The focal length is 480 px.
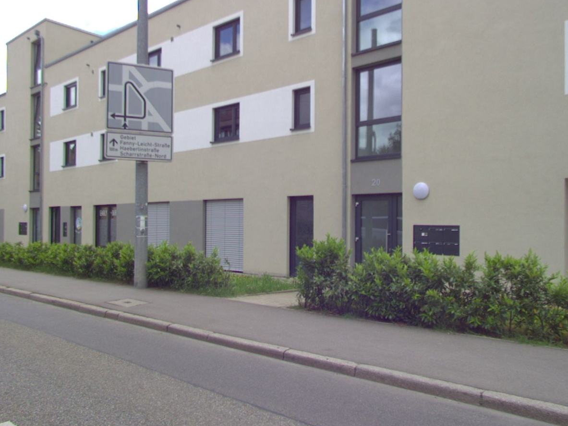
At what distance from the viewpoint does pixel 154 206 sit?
19.6 meters

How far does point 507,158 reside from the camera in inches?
423

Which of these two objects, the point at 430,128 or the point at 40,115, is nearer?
the point at 430,128

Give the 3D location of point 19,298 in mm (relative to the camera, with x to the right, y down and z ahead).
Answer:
(-5968, 1885, 10633)

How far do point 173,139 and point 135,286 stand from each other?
11.3 feet

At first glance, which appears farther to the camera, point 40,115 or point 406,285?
point 40,115

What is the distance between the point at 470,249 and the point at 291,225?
5.42 meters

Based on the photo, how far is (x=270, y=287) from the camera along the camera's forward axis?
35.4 ft

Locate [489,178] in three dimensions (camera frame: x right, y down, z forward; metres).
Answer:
(4.63, -0.74, 10.93)

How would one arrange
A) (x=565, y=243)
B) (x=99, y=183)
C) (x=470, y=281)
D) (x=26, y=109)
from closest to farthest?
(x=470, y=281), (x=565, y=243), (x=99, y=183), (x=26, y=109)

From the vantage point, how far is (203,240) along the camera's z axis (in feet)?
56.4

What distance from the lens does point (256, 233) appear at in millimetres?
15420

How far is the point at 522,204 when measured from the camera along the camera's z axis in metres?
10.5

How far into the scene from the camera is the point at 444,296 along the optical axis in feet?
21.8

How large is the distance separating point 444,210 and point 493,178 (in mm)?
1305

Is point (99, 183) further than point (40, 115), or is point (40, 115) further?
point (40, 115)

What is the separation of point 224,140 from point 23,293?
26.8 feet

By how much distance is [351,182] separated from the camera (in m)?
13.2

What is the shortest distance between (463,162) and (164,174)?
37.0ft

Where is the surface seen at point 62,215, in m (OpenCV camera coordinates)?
(-11.25, 0.15, 24.01)

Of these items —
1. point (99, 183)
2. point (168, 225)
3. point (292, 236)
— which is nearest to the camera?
point (292, 236)

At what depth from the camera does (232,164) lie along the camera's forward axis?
638 inches

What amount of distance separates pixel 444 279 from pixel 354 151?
703 centimetres
